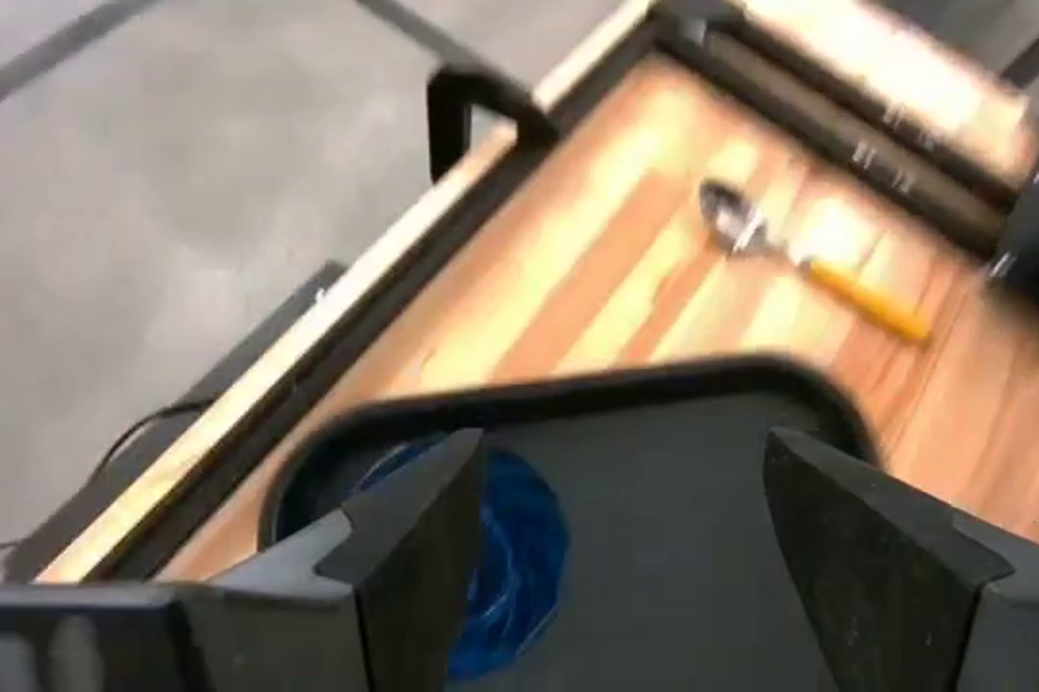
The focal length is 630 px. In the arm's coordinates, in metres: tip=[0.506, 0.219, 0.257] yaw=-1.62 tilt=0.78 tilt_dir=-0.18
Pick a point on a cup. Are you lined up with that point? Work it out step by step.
Cup: pixel (510, 564)
Going straight down, the gripper lands at: (538, 571)
Offset right in the image ≈ -0.014 m
Offset up in the image ≈ 0.002 m
Image right, in the arm's axes = (cos(yaw), sin(yaw)) = (cos(-1.62), sin(-1.62)) = (-0.049, -0.999)
Image up, in the arm's axes = (-sin(yaw), cos(yaw)) = (0.999, -0.049)
Move = offset right × image right + offset up × image up = -0.014 × (-0.049, -0.999) + 0.002 × (0.999, -0.049) = (0.003, 0.014) m
New position = tip + move = (0.506, 0.219) + (0.003, 0.014) = (0.509, 0.233) m
Distance to move = √(0.003² + 0.014²) = 0.014 m
Lined up (within 0.02 m)? 0.014 < 0.02, so yes
